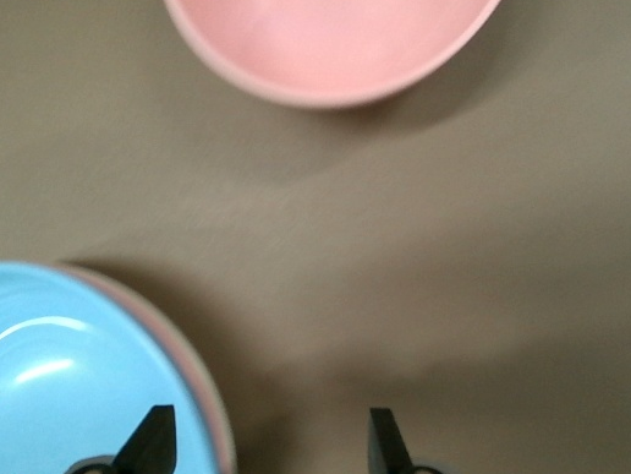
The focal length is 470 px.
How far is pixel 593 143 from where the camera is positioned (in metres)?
0.214

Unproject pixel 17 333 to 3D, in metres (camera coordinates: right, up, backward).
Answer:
(-0.150, -0.049, -0.232)

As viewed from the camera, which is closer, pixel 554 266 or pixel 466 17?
pixel 466 17

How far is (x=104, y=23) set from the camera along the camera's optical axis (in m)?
0.247

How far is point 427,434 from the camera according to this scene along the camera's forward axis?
22.3cm

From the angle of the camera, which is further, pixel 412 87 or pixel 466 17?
pixel 412 87

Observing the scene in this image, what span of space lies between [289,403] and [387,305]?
2.74 inches

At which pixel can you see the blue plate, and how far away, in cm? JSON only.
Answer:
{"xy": [47, 392], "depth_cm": 23.4}

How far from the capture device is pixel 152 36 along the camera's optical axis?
24.2cm

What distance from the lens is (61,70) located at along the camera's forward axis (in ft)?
0.824

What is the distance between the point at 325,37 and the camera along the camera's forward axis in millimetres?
220

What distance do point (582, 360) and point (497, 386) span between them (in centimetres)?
3.9

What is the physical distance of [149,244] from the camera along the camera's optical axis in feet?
0.799

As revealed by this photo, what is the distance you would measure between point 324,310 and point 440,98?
4.48 inches

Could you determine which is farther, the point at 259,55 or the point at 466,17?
the point at 259,55

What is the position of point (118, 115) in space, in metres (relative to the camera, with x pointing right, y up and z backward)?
(-0.103, 0.063, -0.246)

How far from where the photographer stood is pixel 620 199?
8.34 inches

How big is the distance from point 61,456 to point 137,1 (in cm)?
23.6
